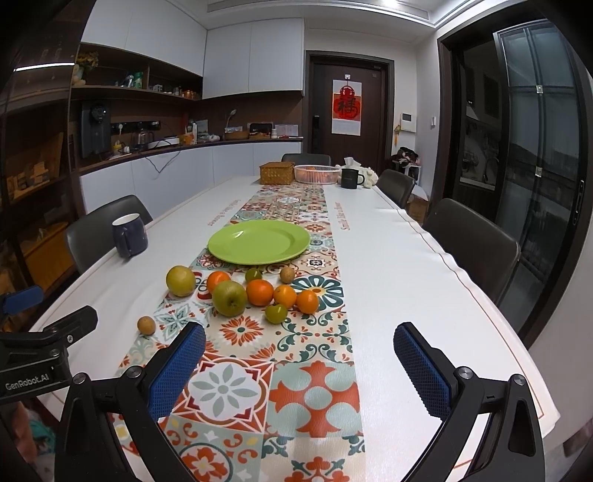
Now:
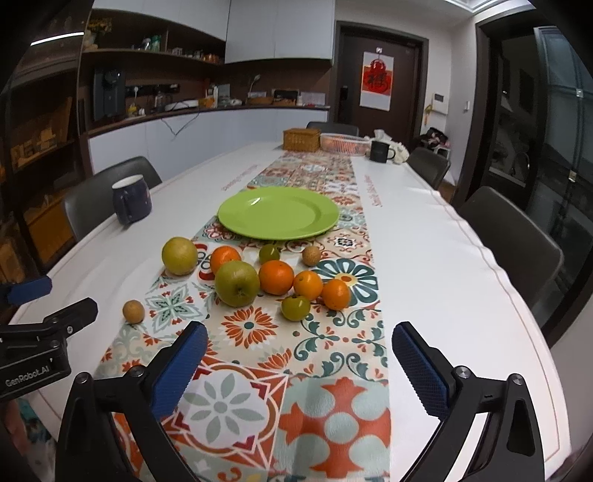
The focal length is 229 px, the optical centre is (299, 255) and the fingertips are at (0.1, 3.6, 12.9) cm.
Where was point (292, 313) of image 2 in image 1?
[273, 317]
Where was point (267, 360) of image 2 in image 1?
[257, 353]
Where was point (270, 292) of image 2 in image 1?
[256, 304]
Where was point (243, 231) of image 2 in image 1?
[231, 259]
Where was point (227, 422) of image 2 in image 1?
[229, 400]
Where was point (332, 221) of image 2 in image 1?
[304, 246]
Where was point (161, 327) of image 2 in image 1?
[170, 336]
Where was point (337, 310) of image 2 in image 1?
[309, 313]
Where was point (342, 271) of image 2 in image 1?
[313, 285]
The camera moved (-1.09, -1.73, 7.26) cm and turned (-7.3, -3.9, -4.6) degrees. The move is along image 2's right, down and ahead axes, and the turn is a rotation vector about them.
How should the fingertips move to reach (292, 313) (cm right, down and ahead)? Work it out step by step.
Match in image 1: (273, 317)
Lens distortion: small
With the camera's turn undone = (273, 317) rotated by (7.3, 3.9, 4.6) degrees = (286, 285)
Shift in y = 285 - 313 = -28 px
Pixels from centre = 285 - 255 = 30 px
Depth = (focal length × move down - pixels from centre × move ahead) / shift = (229 × (-1.73) - 30 × 7.26) / (-28) = (-396.17 - 217.8) / (-28) = -613.97 / (-28) = 21.9 cm
Right of the camera ≈ -0.7 cm
Down from the camera ≈ 5.7 cm
Offset = (right, down, depth) - fingertips = (-0.7, 5.7, 21.9) - (0.1, 3.6, 12.9) = (-0.8, 2.1, 9.0) cm
If I closed now, would that point be between the fingertips? no
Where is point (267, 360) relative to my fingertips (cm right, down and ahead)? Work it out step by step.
Match in image 1: (257, 353)
Lens distortion: small
With the camera's turn undone = (257, 353) rotated by (7.3, 3.9, 4.6) degrees = (268, 316)
Shift in y = 316 - 360 = -44 px
Pixels from centre = 316 - 255 = 61 px
Depth = (focal length × move down - pixels from centre × move ahead) / shift = (229 × (-1.73) - 61 × 7.26) / (-44) = (-396.17 - 442.86) / (-44) = -839.03 / (-44) = 19.1 cm
Right of the camera ≈ -2.9 cm
Down from the camera ≈ 9.6 cm
Offset = (right, down, depth) - fingertips = (-2.9, 9.6, 19.1) - (0.1, 3.6, 12.9) = (-3.0, 6.0, 6.2) cm
If I closed now, would that point be between the fingertips? no
